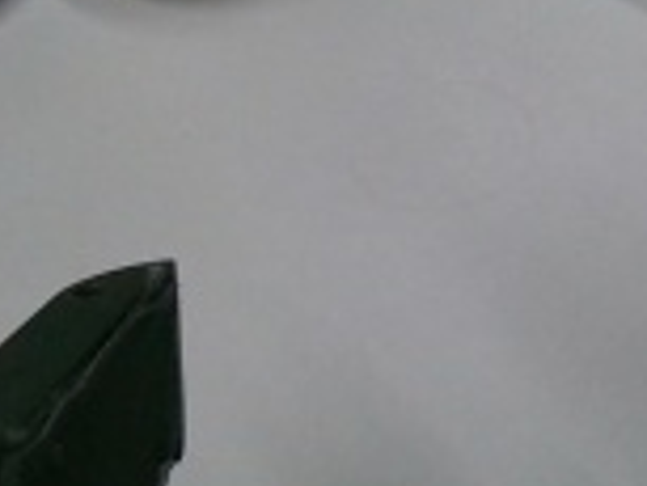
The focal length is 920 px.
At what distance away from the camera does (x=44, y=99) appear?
0.23 m

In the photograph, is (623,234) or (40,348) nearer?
(40,348)

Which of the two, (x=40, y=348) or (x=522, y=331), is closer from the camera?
(x=40, y=348)

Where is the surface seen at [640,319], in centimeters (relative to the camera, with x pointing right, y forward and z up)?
(5.4, 15.2, -1.3)

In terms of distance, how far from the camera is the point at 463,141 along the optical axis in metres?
0.19

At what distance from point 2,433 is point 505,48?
16.6 cm

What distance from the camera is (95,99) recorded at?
0.23m

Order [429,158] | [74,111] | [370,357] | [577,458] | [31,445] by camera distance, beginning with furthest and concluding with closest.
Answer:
[74,111] > [429,158] > [370,357] > [577,458] > [31,445]

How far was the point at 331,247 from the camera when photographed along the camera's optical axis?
180 mm

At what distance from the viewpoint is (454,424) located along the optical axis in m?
0.15

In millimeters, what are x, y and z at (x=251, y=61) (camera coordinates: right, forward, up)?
(-17, 227, 44)

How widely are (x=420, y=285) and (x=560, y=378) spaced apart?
0.03 metres

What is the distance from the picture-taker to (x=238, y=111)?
215 millimetres

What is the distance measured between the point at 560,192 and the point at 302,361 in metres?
0.06

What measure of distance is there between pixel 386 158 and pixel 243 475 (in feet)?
0.24

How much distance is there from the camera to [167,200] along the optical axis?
7.86 inches

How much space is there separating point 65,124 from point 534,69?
0.11 metres

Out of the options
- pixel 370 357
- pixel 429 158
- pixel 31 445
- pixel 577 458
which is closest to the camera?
pixel 31 445

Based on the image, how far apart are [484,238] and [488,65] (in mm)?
51

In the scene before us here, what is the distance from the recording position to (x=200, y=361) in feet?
0.56

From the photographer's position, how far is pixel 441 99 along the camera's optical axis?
20.1 centimetres

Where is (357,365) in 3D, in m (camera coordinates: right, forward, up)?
(0.006, 0.160, -0.021)

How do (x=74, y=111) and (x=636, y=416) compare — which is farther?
(x=74, y=111)
